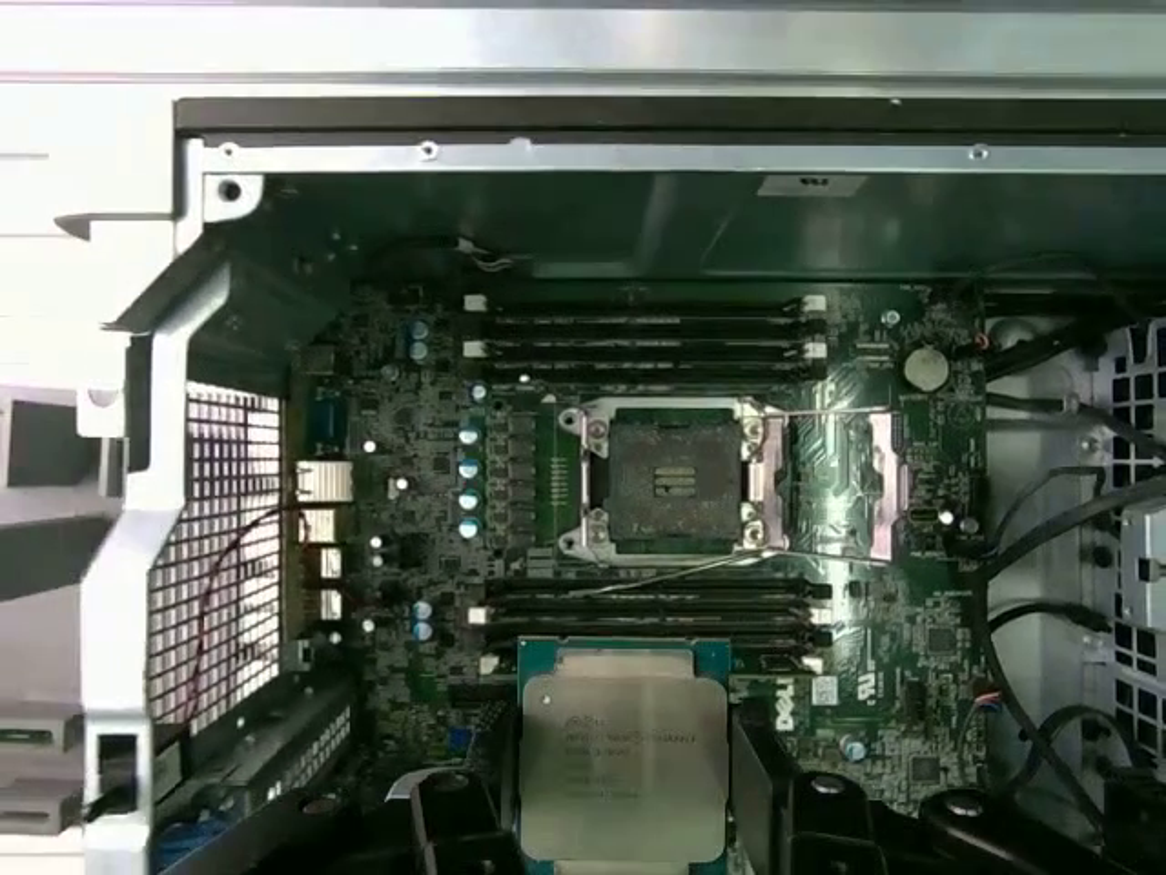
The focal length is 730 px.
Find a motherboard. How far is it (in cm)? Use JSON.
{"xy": [738, 463], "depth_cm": 32.4}
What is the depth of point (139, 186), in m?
0.178
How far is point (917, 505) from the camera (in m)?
0.327
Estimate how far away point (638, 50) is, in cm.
35.1
